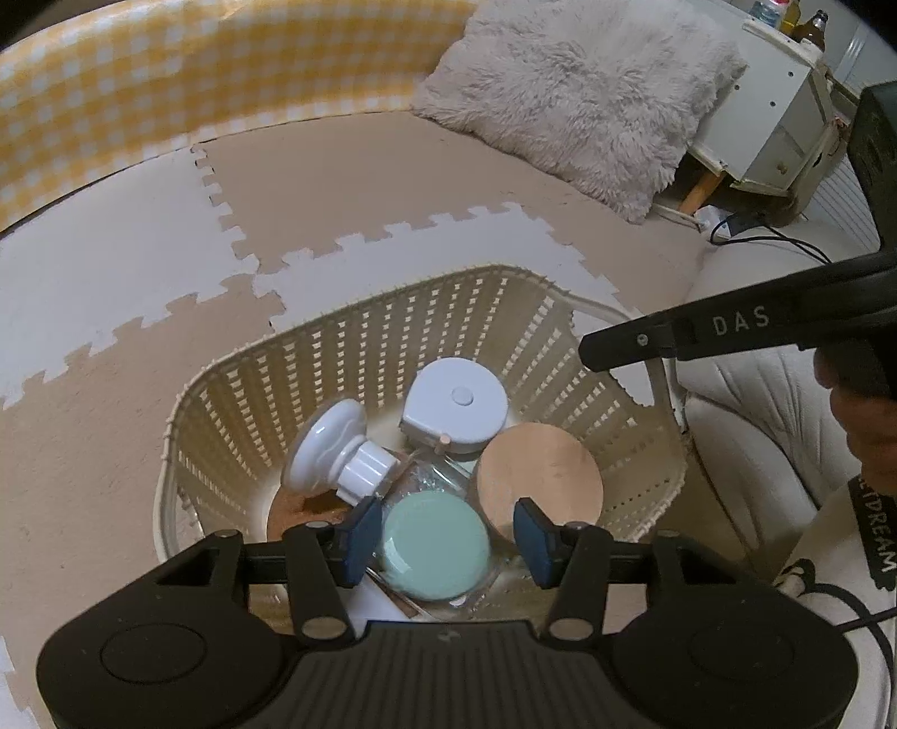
Horizontal move in the image needed to bring the wooden disc to the cream perforated basket at <359, 348>: left.
from the camera's view, the wooden disc is, relative to the white knob, on the right.
Shifting the cream perforated basket at <359, 348> onto where the white round tape measure at <456, 407> is means going, along the camera's axes, 4.4 cm to the right, 2.6 cm down and 3.1 cm forward.
The wooden disc is the target; the vertical direction the cream perforated basket at <359, 348> needs to travel in the image is down.
